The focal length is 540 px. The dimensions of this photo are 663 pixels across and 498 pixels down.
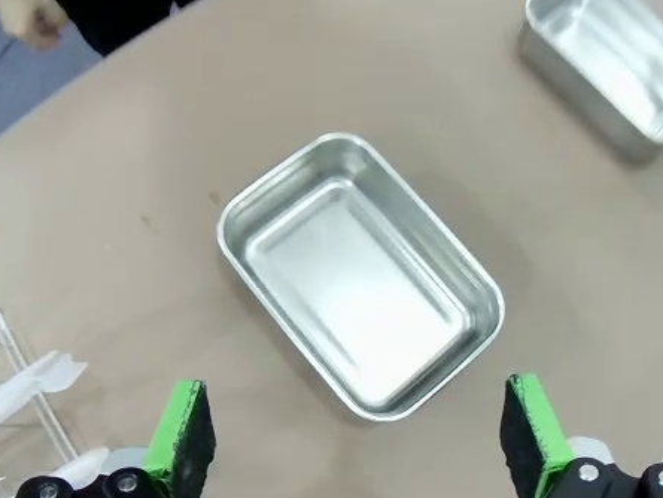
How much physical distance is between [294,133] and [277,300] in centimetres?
14.1

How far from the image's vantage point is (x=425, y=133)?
1.456ft

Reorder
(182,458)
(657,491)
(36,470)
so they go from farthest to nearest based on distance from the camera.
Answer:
1. (36,470)
2. (182,458)
3. (657,491)

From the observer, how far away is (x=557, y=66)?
434 mm

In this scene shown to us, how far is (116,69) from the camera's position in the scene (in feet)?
1.510

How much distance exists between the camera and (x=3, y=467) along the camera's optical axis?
354mm

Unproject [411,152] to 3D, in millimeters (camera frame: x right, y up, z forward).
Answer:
(66, 79, 439)

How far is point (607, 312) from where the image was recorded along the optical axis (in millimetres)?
402

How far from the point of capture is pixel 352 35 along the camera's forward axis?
1.549ft

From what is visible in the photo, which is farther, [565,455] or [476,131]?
[476,131]

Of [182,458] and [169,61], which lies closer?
[182,458]

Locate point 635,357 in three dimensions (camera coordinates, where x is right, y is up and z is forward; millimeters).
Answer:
(249, -90, 391)

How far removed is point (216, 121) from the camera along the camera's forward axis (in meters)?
0.444

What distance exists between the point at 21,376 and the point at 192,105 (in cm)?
27.5

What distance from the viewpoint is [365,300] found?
40.2cm

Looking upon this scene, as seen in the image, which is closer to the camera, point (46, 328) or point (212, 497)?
point (212, 497)

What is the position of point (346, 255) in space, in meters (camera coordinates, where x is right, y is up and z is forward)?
(0.011, -0.005, 0.412)

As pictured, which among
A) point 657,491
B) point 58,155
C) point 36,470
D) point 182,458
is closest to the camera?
point 657,491

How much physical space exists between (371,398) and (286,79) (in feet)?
0.905

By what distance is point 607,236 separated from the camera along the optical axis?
421mm

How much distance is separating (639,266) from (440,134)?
8.21 inches

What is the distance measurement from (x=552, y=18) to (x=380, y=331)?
0.360 m

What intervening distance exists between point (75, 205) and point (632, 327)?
47.8cm
